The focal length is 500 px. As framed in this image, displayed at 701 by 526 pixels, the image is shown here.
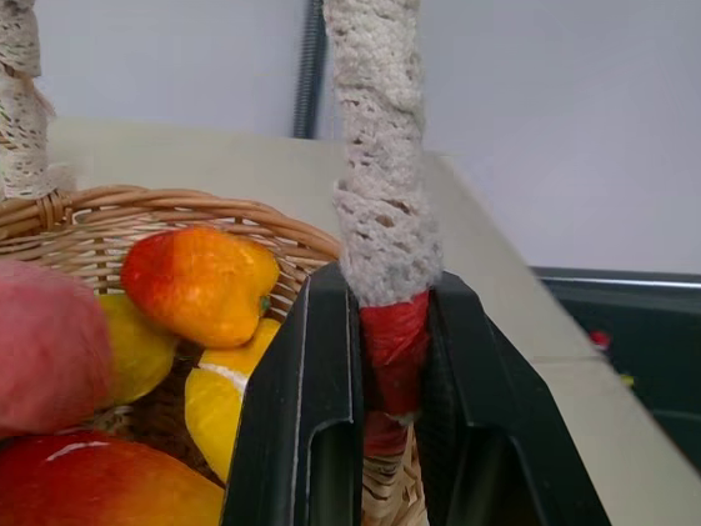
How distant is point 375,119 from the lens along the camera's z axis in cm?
7.1

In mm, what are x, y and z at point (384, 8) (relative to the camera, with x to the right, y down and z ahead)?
(5, -37, 70)

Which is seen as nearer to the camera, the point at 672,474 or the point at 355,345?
the point at 355,345

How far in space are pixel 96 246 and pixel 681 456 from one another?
0.335 meters

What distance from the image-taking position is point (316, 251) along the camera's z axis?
23.6 centimetres

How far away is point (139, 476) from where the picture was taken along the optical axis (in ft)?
0.471

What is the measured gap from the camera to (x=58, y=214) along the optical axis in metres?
0.213

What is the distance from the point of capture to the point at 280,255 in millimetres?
236

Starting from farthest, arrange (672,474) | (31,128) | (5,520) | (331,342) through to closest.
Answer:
(672,474)
(31,128)
(5,520)
(331,342)

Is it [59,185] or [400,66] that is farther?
[59,185]

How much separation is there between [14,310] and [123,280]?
54 millimetres

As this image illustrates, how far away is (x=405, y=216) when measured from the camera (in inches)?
2.78

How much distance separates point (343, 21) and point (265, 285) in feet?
0.532

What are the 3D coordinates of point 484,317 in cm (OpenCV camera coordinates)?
(1.9, 0.8, 7.1)

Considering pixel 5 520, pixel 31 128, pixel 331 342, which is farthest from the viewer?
pixel 31 128

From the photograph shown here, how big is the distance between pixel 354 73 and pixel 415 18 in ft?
0.045

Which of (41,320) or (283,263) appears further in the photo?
(283,263)

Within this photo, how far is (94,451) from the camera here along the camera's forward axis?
0.484ft

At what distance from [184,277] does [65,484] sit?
3.45 inches

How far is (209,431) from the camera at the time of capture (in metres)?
0.181

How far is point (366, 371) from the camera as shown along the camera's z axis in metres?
0.074

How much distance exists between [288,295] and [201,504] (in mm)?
105

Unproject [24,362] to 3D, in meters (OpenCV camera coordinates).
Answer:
(-0.101, 0.031, 0.148)
